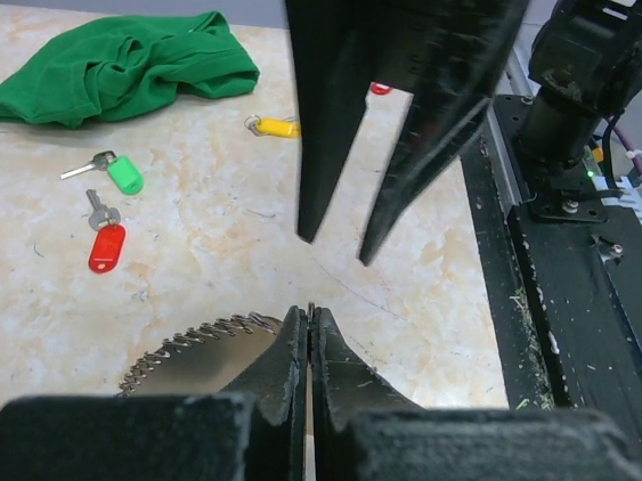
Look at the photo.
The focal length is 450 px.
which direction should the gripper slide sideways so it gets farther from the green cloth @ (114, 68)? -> right
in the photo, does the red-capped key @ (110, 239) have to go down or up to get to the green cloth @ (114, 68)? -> up
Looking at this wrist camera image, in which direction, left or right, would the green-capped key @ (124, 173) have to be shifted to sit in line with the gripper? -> right
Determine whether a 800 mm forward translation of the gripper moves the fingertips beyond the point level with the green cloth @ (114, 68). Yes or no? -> yes
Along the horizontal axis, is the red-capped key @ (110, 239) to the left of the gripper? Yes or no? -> yes
